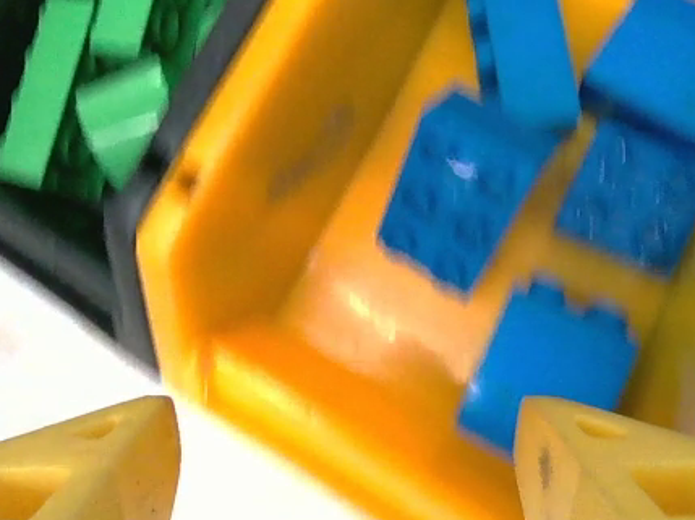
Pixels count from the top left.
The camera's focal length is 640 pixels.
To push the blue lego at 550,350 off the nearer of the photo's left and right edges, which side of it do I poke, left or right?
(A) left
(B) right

(A) left

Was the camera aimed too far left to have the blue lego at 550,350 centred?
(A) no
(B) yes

(B) yes

